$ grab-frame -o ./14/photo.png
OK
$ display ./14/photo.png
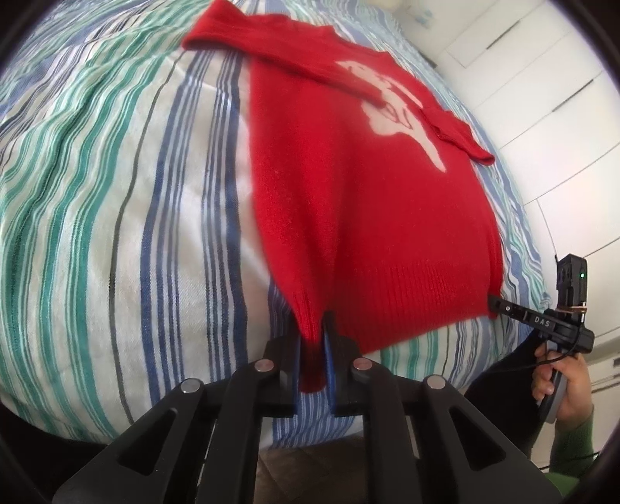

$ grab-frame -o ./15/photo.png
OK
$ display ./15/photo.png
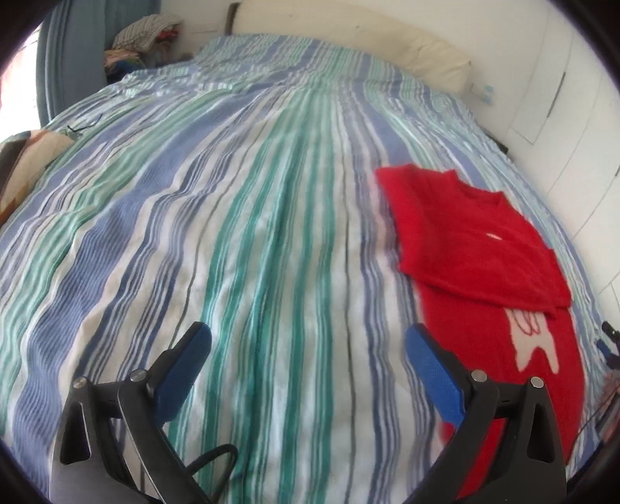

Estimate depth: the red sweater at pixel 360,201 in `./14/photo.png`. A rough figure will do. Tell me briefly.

15 cm or so.

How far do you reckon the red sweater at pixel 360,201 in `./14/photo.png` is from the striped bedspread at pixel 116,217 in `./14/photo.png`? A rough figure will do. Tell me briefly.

Close to 14 cm.

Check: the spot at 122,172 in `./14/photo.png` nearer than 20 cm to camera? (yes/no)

Yes

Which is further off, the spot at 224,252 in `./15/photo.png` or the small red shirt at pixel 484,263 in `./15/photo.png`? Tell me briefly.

The small red shirt at pixel 484,263 in `./15/photo.png` sits farther back.

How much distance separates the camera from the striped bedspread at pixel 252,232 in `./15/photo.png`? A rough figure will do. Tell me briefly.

The depth is 18 cm.

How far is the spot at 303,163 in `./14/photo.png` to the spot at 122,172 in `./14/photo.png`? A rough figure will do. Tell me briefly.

Approximately 10 cm.

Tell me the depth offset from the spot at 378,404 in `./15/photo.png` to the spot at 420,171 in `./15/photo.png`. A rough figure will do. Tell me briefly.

It's 18 cm deeper.

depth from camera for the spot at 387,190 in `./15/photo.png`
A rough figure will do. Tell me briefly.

The camera is 26 cm from the spot at 387,190 in `./15/photo.png`.

